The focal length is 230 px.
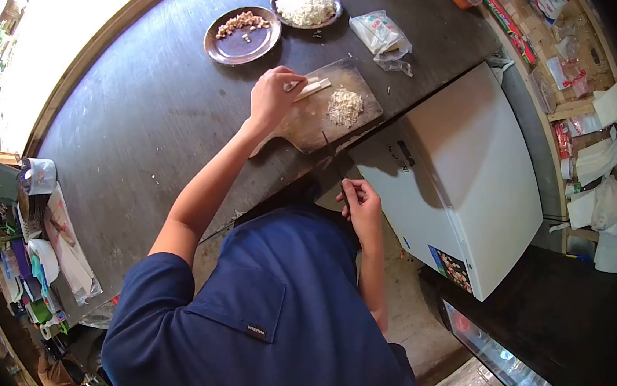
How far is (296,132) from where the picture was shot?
1.531 ft

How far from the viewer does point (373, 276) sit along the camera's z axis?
1.347 feet

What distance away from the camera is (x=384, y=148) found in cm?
85.2

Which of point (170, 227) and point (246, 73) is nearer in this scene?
point (170, 227)

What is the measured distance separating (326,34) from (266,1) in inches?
8.09

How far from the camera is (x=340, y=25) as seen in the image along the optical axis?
18.21 inches

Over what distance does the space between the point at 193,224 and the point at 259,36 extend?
1.499 ft

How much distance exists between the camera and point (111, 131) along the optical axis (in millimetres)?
456

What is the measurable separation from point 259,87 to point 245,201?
24.2 centimetres

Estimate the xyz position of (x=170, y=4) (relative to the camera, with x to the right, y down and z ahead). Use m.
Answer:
(-0.436, -0.603, 0.426)

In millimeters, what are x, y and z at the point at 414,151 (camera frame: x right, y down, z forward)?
(341, -128, 654)

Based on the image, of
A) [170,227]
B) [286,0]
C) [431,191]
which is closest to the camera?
[170,227]

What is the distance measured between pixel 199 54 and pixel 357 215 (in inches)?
21.49

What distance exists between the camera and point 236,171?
0.388 metres

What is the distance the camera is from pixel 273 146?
18.82 inches

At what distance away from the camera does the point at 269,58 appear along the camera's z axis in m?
0.462

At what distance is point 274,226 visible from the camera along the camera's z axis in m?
0.414

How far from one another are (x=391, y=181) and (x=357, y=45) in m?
0.657

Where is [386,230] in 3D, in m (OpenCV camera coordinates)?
(0.512, 0.246, 1.403)

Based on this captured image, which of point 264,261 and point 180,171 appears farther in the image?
point 180,171

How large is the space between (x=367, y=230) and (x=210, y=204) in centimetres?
29.2

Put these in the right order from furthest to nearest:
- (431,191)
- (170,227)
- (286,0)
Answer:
(431,191), (286,0), (170,227)
